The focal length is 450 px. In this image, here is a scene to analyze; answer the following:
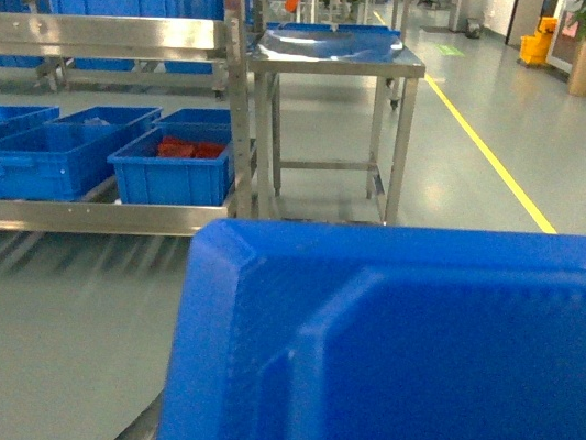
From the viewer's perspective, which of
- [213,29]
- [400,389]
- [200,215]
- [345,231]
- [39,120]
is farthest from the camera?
[39,120]

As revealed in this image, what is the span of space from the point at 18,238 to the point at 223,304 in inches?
86.00

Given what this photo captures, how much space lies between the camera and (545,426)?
5.8cm

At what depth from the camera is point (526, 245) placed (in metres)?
0.08

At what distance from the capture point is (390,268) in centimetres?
6.3

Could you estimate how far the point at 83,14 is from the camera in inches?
45.03

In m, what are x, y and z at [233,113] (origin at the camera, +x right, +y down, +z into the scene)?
(-0.181, -0.326, 1.375)

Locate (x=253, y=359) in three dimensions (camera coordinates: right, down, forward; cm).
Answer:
(-0.6, 2.0, 6.5)

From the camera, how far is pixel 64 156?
1.41 metres

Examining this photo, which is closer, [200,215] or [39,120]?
[200,215]

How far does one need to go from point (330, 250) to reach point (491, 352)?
2.8 centimetres

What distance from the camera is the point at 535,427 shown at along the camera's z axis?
0.191 feet

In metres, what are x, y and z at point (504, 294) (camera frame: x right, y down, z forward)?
(0.030, 0.011, 0.062)

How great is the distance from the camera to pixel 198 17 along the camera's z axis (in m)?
1.31

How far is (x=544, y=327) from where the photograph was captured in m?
0.06

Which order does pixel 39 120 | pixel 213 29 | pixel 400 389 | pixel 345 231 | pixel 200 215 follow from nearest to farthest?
pixel 400 389, pixel 345 231, pixel 213 29, pixel 200 215, pixel 39 120

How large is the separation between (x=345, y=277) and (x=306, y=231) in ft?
0.04

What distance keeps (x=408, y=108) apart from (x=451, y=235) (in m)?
1.44

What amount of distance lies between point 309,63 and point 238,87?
232 mm

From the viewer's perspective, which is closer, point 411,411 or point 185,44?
point 411,411

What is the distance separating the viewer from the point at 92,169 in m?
1.57

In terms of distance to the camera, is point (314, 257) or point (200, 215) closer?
point (314, 257)
